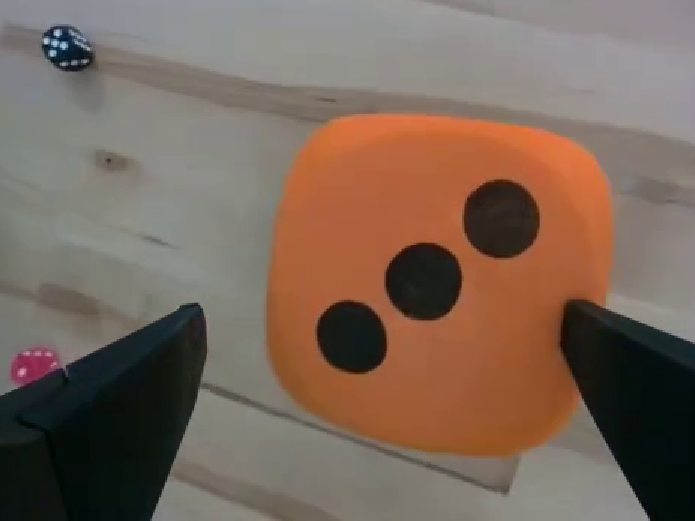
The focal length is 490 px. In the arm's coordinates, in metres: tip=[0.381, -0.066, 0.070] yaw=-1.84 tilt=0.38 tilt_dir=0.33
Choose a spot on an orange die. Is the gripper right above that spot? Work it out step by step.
Orange die: at (437, 299)
Where the gripper would land: (403, 325)
Gap right in the image ≈ 0.008 m
Gap up in the image ≈ 0.006 m
Image right, in the arm's axes = (cos(yaw), sin(yaw)) = (cos(-1.84), sin(-1.84)) = (-0.266, -0.964)
Image up, in the arm's axes = (-sin(yaw), cos(yaw)) = (0.964, -0.266)
Move = gap right × image right + gap up × image up = 0.008 × (-0.266, -0.964) + 0.006 × (0.964, -0.266) = (0.004, -0.009) m
New position = tip + move = (0.381, -0.066) + (0.004, -0.009) = (0.385, -0.075) m
Distance to move = √(0.004² + (-0.009)²) = 0.010 m
Lined up (within 0.02 m)? 0.010 < 0.02, so yes
